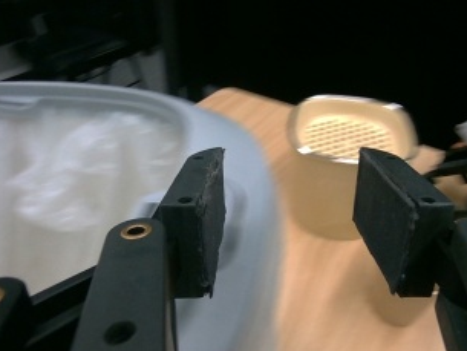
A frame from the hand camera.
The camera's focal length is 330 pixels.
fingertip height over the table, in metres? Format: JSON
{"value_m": 0.267}

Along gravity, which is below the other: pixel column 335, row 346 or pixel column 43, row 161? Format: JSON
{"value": "pixel column 335, row 346"}

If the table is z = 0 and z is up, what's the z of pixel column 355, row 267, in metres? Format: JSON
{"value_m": 0.000}

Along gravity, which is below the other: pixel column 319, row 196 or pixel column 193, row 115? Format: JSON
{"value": "pixel column 319, row 196"}

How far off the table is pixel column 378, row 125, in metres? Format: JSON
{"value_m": 0.109}

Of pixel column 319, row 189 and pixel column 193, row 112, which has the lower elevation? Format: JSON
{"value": "pixel column 319, row 189"}

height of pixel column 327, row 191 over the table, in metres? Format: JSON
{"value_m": 0.080}

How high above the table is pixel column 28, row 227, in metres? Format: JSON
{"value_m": 0.177}

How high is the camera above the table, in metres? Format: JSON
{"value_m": 0.334}

